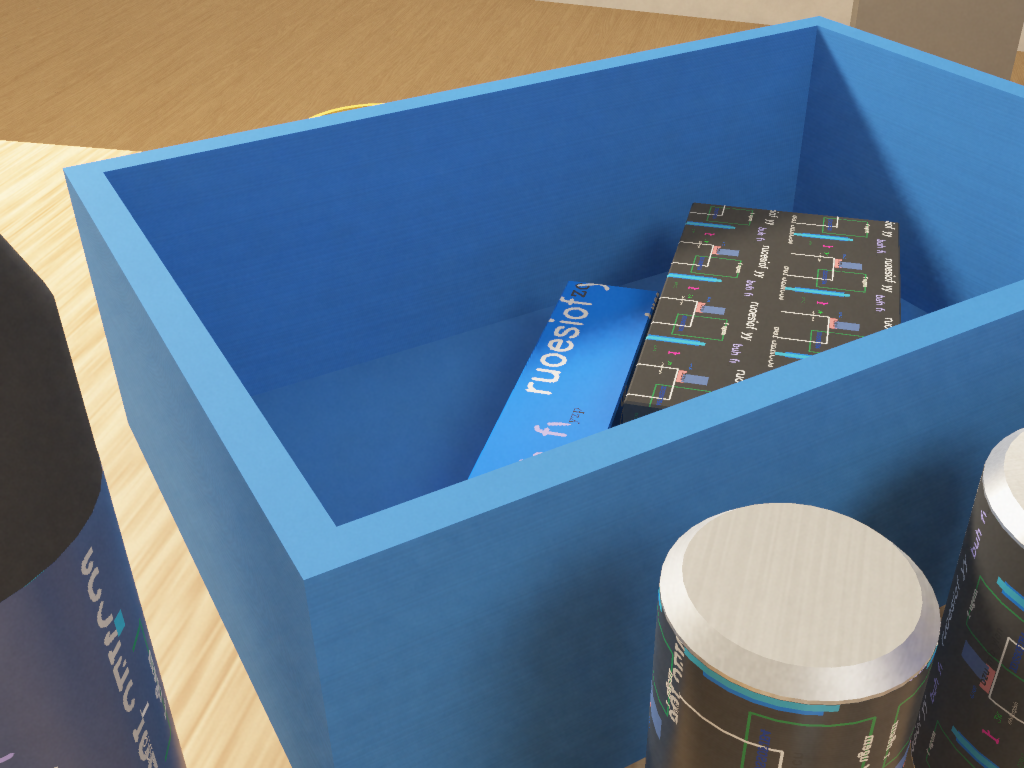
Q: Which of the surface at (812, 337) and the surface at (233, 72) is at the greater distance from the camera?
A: The more distant is the surface at (233, 72).
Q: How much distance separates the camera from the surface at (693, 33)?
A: Approximately 367.4 centimeters.
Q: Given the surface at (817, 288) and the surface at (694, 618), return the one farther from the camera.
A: The surface at (817, 288), it's more distant.
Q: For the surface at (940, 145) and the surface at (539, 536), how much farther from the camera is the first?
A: Around 25.0 centimeters, I think.
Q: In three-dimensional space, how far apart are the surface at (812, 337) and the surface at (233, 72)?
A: Estimated: 327.9 centimeters.
